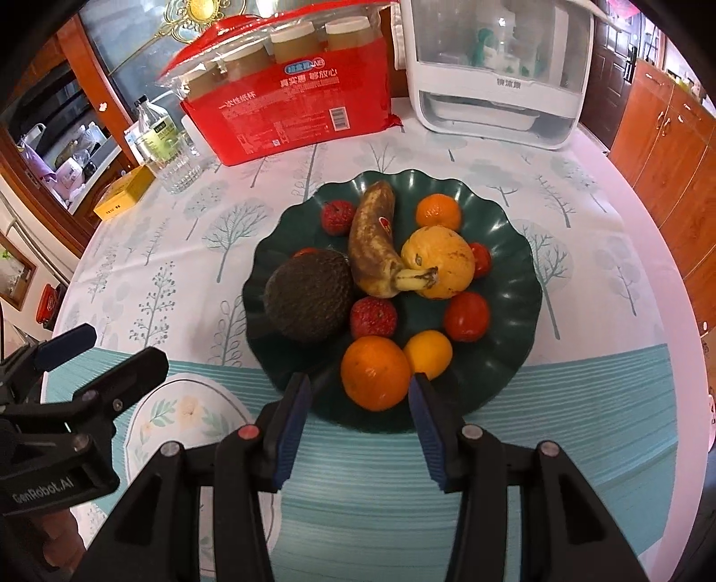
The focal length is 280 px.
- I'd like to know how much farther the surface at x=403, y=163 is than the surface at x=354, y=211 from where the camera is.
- The surface at x=403, y=163 is farther by 6.2cm.
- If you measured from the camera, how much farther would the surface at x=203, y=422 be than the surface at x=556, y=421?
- It's 4.3cm deeper.
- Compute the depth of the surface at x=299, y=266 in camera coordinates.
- Somewhere near 18.0cm.
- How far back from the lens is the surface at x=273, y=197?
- Looks like 31.1cm.
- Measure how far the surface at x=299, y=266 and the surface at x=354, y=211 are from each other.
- The distance is about 9.2cm.
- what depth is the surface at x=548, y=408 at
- I'd say 16.2cm.
